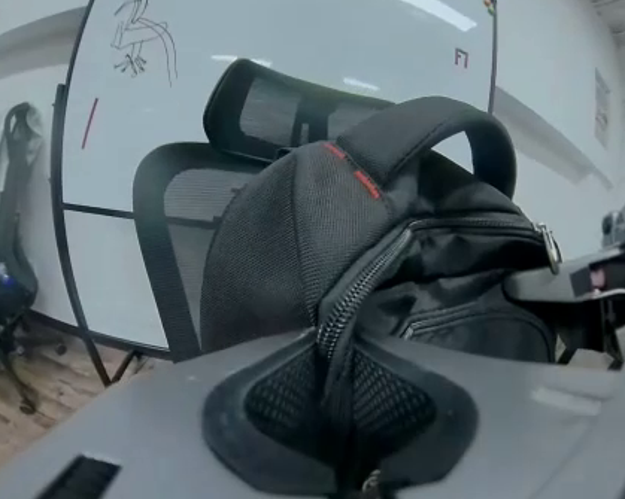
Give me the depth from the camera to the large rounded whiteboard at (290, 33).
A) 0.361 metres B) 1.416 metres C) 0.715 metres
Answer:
A
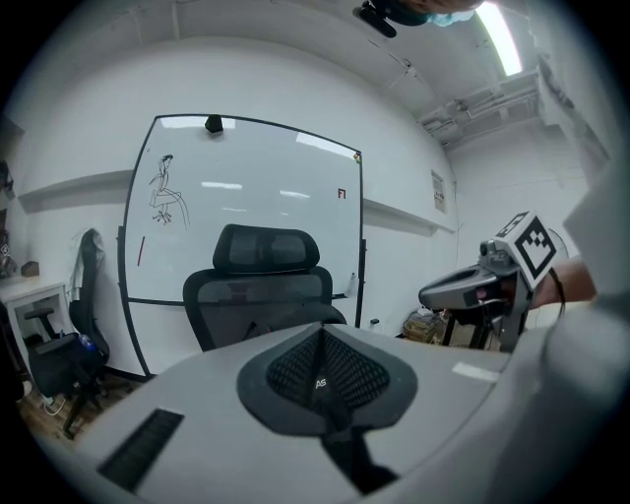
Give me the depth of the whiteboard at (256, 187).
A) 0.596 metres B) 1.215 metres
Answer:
A
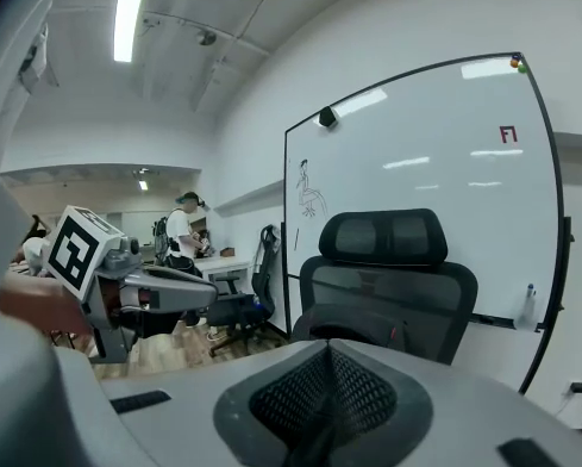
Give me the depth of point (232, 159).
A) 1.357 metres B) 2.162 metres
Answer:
B
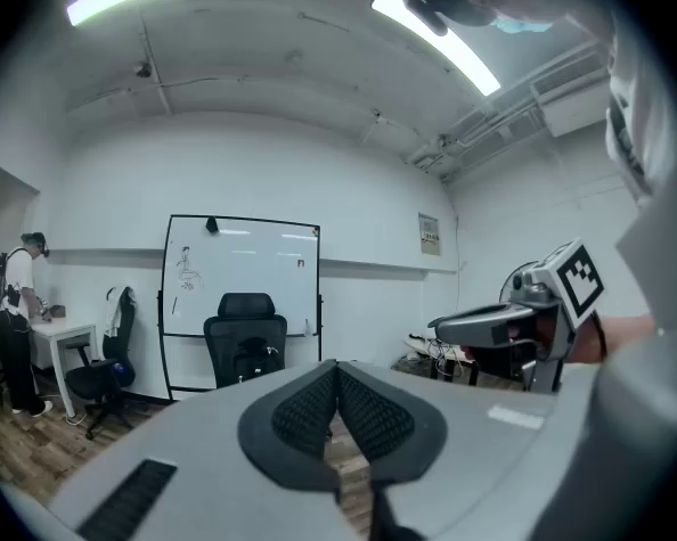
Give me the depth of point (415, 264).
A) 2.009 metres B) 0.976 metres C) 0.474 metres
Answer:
A
